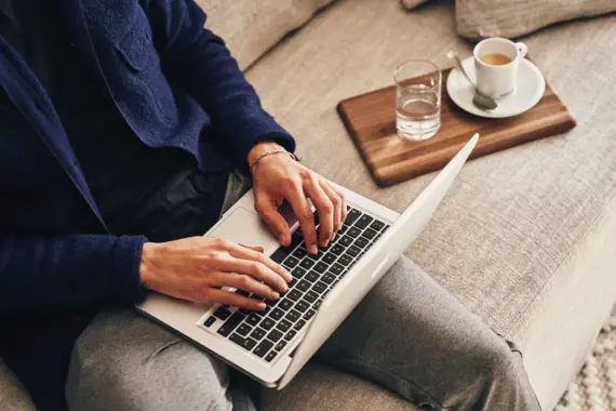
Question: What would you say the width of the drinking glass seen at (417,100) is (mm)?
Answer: About 67mm.

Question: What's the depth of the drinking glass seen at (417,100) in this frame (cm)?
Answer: About 180.8cm.

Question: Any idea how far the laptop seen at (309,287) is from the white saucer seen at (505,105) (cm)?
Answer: About 49.5cm.

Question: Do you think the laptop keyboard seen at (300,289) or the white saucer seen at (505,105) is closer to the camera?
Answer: The laptop keyboard.

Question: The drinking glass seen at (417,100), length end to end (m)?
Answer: About 0.122m.

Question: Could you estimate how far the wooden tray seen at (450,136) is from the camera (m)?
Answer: About 1.785m.

